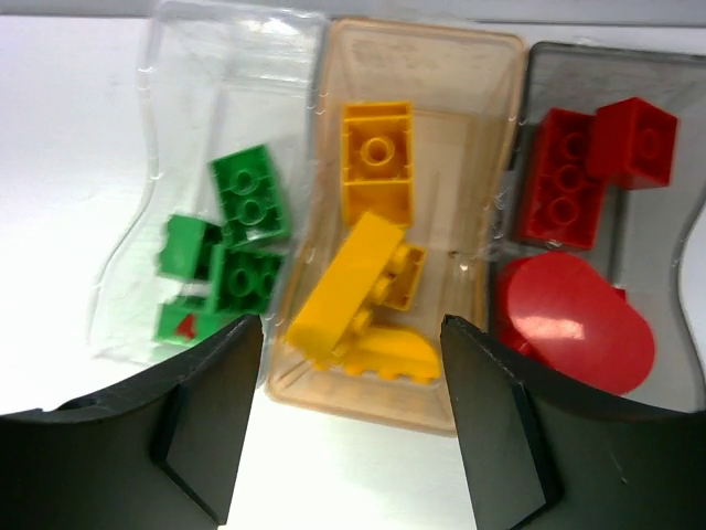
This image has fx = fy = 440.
Lining my fingers up with the orange box at (469, 133) takes a sideways move of 6 cm right.
Taken left-right from the claw, the grey box at (672, 65) is located 13 cm right.
Along the gripper's pointing direction, the orange box at (469, 133) lies ahead of the fingertips by 13 cm.
The approach-axis offset between the TCP and the grey box at (672, 65) is 9 cm.
